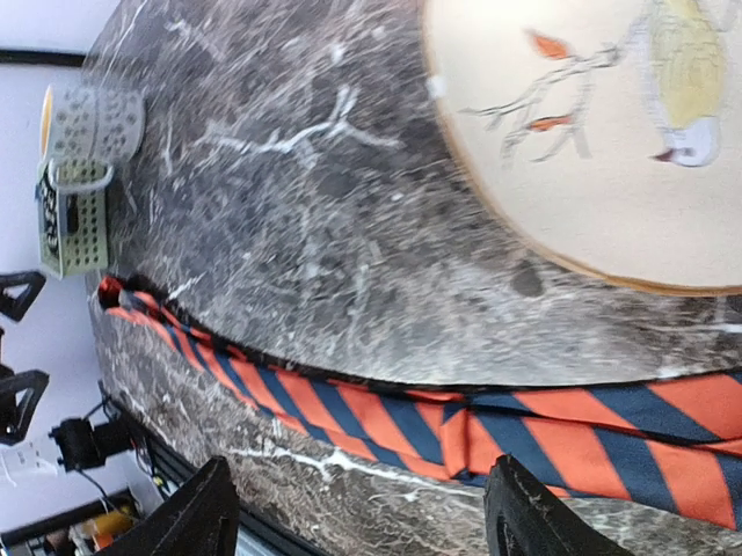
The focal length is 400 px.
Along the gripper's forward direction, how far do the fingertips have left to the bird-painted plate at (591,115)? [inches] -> 3.2 in ahead.
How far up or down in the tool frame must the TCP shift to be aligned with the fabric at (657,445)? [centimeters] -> The TCP, moving up or down in the gripper's own frame to center on the fabric at (657,445), needs to go 3.0 cm down.
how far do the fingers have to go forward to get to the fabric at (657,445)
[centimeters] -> About 2.1 cm, forward only.
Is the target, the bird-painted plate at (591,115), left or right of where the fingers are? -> It's right for the bird-painted plate at (591,115).
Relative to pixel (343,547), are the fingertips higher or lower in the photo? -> The fingertips are higher in the photo.
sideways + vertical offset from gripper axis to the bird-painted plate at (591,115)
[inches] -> Move 3.5 in right and 3.5 in up.
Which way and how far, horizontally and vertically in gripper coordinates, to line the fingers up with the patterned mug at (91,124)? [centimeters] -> Move the gripper 29.4 cm left and 9.2 cm up.
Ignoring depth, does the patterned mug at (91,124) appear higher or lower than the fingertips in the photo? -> The patterned mug at (91,124) is higher in the photo.
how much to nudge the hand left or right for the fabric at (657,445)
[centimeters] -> Around 12.5 cm right.
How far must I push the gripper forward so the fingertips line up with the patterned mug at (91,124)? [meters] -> 0.316 m ahead.
